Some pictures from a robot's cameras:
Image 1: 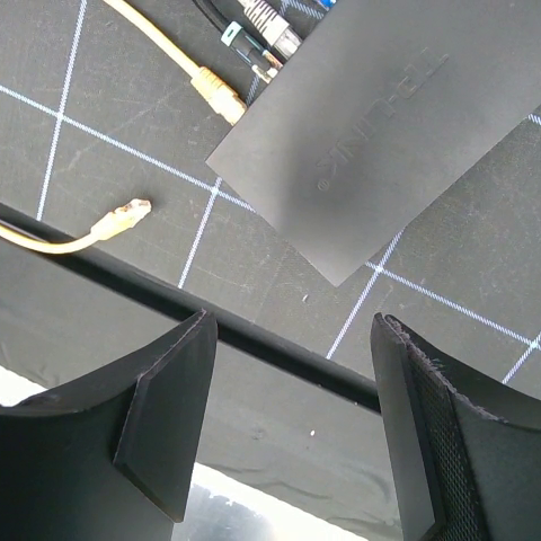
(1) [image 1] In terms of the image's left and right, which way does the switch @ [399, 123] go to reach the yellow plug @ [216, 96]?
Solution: left
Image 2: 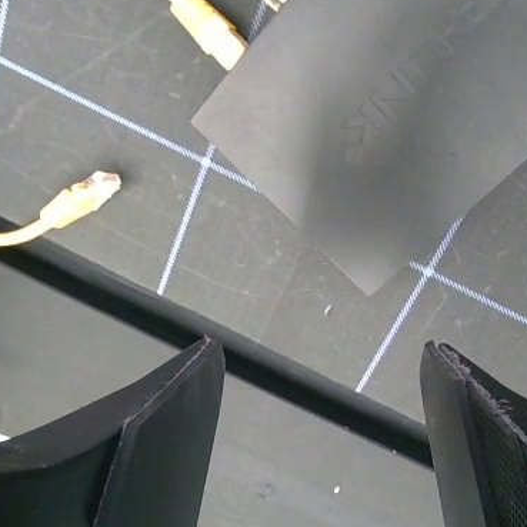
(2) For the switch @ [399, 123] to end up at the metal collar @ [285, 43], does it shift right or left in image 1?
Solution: left
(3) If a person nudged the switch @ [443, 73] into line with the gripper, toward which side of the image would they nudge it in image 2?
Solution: left
